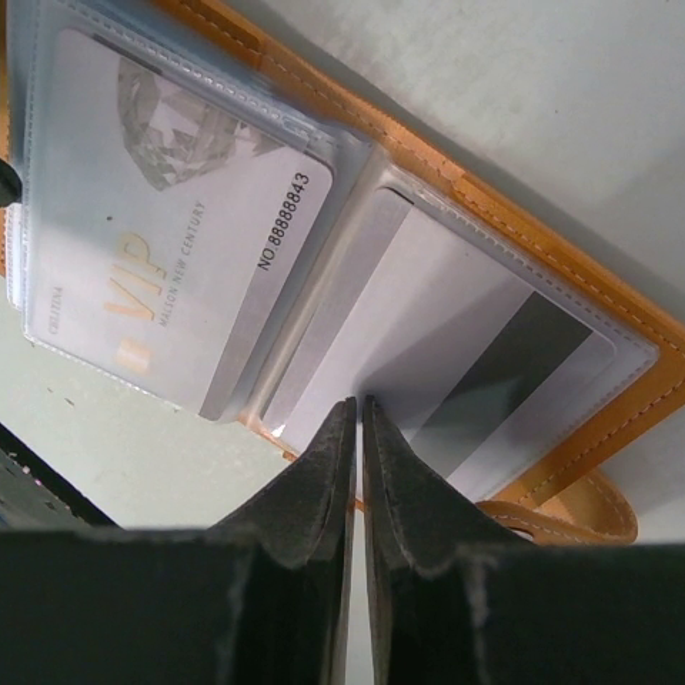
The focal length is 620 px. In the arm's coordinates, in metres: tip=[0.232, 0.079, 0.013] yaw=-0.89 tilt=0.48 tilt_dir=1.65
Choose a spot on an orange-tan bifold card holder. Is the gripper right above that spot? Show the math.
Orange-tan bifold card holder: pixel (257, 256)
Where the gripper would land: (370, 396)
Offset right in the picture ~ -0.021 m
Offset up in the picture ~ 0.041 m
Picture right, in the arm's axes = (cos(yaw), sin(yaw)) = (cos(-0.89), sin(-0.89)) = (0.629, -0.777)
Picture up, in the arm's axes = (-sin(yaw), cos(yaw)) = (0.777, 0.629)
Move = offset right * picture right + offset up * picture up = -0.021 * (0.629, -0.777) + 0.041 * (0.777, 0.629) = (0.019, 0.042) m
Goal = tip + move = (0.232, 0.079) + (0.019, 0.042) = (0.251, 0.121) m
Distance to move = sqrt(0.019**2 + 0.042**2) = 0.046 m
Lined up (within 0.02 m)? 0.046 >= 0.02, so no
